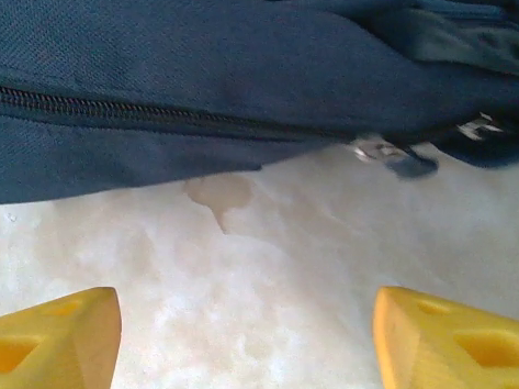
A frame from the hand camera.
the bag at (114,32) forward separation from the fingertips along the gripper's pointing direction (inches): 1.4
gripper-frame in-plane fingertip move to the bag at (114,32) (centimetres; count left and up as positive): 3.2, 5.2
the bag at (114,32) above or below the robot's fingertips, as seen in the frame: above
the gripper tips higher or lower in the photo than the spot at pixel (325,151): lower
